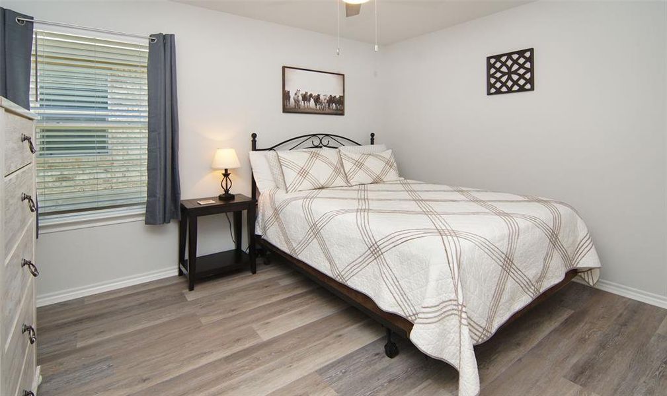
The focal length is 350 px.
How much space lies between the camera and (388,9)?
3256 millimetres

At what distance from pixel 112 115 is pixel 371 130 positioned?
2.88 metres

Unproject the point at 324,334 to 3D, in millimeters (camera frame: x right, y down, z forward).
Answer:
(-54, 868, 2223)

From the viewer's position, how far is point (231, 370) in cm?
187

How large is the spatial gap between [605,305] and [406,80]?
3026mm

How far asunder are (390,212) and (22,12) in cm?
287

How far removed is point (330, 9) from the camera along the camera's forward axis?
10.6ft

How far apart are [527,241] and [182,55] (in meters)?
3.05

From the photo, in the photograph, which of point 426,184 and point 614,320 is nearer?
point 614,320

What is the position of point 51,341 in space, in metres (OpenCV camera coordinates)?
(-1.71, 0.87, 2.12)

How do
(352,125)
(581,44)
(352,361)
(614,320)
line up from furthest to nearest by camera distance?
(352,125) → (581,44) → (614,320) → (352,361)

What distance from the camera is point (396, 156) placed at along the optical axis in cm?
455

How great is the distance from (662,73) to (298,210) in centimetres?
279

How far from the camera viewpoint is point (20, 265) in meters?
1.30

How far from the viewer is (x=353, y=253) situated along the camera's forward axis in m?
2.14

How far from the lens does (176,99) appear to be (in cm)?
295

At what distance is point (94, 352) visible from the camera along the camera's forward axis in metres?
2.03

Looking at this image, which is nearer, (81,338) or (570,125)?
(81,338)

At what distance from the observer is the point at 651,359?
1.96 metres

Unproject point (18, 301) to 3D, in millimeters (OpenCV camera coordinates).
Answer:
(-1135, 376, 1268)

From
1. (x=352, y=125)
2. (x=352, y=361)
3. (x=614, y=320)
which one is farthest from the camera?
(x=352, y=125)

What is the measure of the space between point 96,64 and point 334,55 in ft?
7.77
